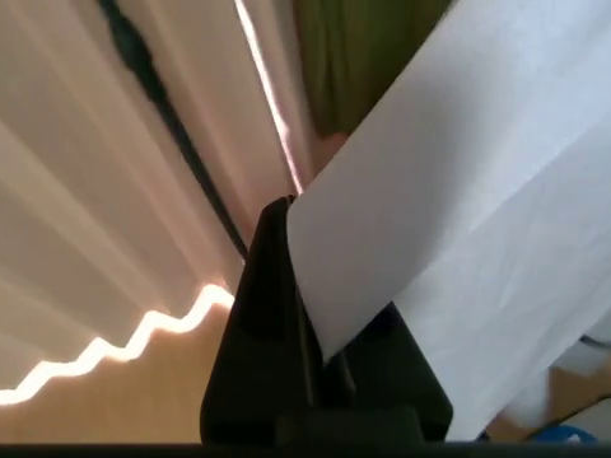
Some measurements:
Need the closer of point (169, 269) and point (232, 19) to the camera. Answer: point (232, 19)
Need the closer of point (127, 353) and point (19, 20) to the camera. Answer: point (19, 20)
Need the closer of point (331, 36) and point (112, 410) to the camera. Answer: point (331, 36)
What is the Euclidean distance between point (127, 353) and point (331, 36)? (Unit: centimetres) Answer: around 104 cm
